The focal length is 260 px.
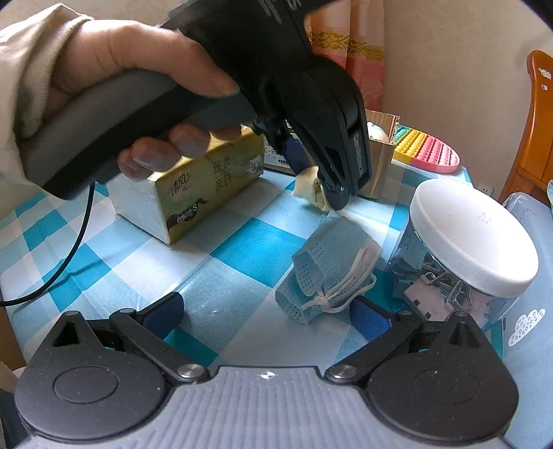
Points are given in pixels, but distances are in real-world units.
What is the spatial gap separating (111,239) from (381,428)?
0.226m

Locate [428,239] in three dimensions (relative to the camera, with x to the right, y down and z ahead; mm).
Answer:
(79, 1, 110)

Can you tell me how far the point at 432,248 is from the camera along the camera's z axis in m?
0.108

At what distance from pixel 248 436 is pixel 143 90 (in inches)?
4.74

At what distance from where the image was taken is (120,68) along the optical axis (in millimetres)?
78

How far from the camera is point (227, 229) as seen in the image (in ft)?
0.676

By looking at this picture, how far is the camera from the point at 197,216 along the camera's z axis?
0.200 meters

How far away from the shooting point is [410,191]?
0.896ft

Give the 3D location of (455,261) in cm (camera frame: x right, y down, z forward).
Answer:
(8.7, 1.2, 9.7)

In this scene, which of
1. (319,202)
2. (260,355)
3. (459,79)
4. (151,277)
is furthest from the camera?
(459,79)

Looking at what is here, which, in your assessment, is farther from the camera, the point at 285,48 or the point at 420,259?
the point at 420,259

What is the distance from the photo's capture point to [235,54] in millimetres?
84

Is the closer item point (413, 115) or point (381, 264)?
point (381, 264)

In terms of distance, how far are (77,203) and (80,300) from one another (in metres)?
0.152

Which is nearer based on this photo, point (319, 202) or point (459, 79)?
point (319, 202)

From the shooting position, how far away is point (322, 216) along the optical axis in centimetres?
22.2

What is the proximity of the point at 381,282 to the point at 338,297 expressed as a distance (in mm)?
55

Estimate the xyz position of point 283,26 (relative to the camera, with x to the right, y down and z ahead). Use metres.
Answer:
(0.005, -0.080, 0.074)

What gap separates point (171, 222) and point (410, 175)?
0.302 m

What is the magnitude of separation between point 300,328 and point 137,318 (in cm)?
8.9

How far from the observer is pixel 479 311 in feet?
0.333

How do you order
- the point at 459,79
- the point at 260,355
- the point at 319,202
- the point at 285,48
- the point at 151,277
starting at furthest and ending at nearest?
the point at 459,79, the point at 319,202, the point at 151,277, the point at 260,355, the point at 285,48

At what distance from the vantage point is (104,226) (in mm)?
207
